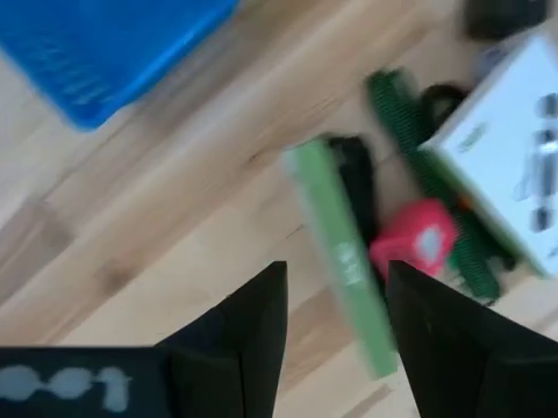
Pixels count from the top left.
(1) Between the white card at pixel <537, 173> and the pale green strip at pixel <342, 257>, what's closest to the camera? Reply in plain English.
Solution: Comparing how far the white card at pixel <537, 173> and the pale green strip at pixel <342, 257> are from the camera, the nearer is the pale green strip.
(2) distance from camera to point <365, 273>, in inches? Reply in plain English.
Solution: Seen from the camera, point <365, 273> lies at a depth of 6.6 in.
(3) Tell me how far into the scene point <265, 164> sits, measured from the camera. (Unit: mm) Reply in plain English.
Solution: Point <265, 164> appears at a camera distance of 246 mm.
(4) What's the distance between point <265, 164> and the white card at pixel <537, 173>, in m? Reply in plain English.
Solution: Between point <265, 164> and the white card at pixel <537, 173>, the distance is 0.161 m.
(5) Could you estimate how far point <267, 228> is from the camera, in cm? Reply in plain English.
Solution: Point <267, 228> is at a depth of 25.4 cm.
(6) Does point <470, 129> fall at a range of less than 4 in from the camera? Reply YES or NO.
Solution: NO.
